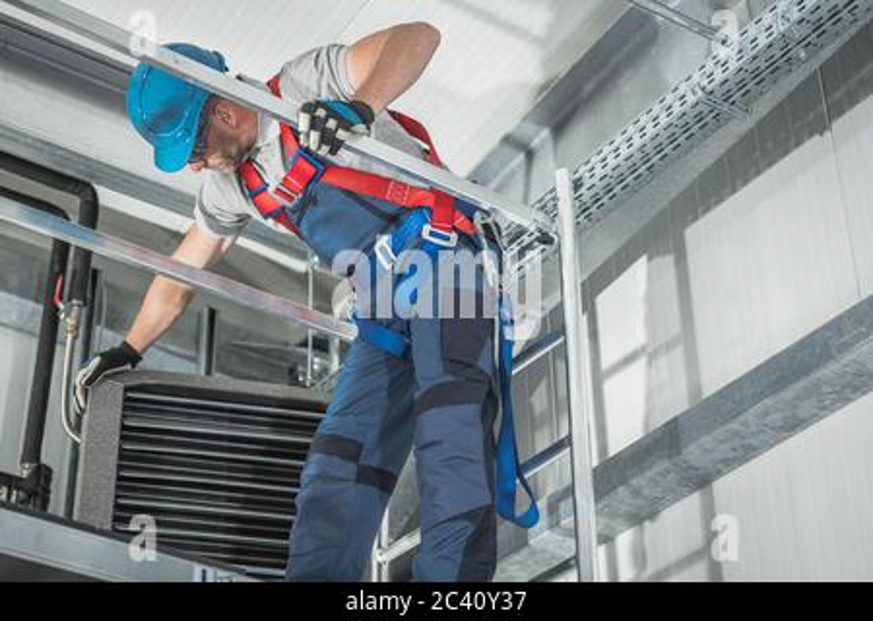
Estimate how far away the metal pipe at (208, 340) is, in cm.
522.7
